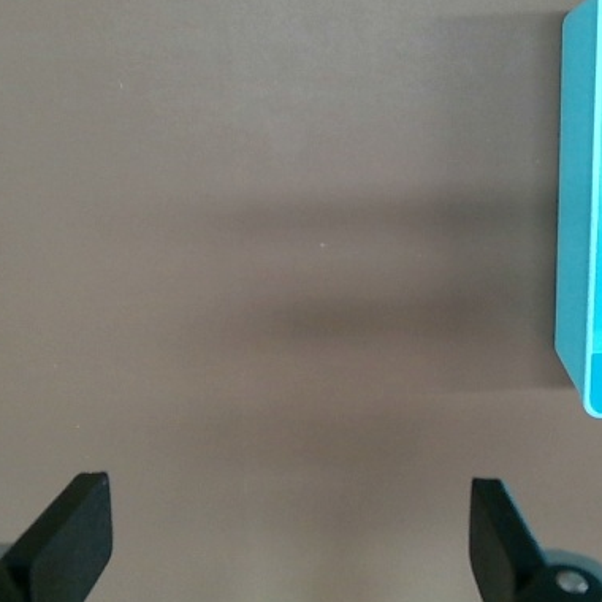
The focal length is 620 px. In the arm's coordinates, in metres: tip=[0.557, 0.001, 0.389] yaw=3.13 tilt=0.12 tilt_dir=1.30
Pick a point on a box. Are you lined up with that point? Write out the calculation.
Box: at (579, 268)
Where the gripper would land: (332, 236)
Offset right in the picture ≈ 0.193 m
Offset up in the picture ≈ -0.015 m
Picture right, in the arm's axes = (cos(yaw), sin(yaw)) = (cos(3.13), sin(3.13)) = (-1.000, 0.012)
Picture up, in the arm's axes = (-sin(yaw), cos(yaw)) = (-0.012, -1.000)
Move = offset right × picture right + offset up × picture up = 0.193 × (-1.000, 0.012) + (-0.015) × (-0.012, -1.000) = (-0.193, 0.017) m
Goal = tip + move = (0.557, 0.001) + (-0.193, 0.017) = (0.364, 0.018) m
Length of the move = √((-0.193)² + 0.017²) = 0.194 m
Lined up (within 0.02 m)? 0.194 ≥ 0.02, so no
